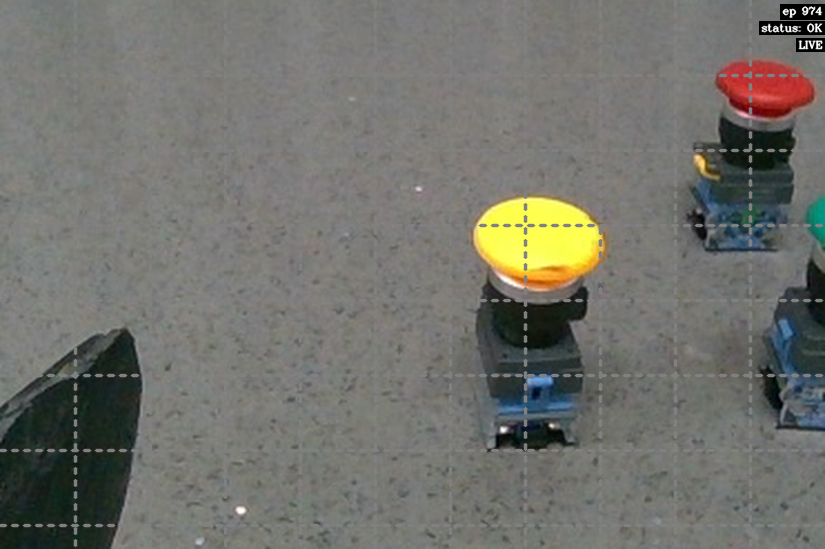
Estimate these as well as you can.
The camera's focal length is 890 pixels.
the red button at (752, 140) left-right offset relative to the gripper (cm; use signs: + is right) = 13
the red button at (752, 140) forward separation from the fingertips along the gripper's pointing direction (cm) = 24
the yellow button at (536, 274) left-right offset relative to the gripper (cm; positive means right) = 3
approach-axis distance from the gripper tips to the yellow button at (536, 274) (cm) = 12
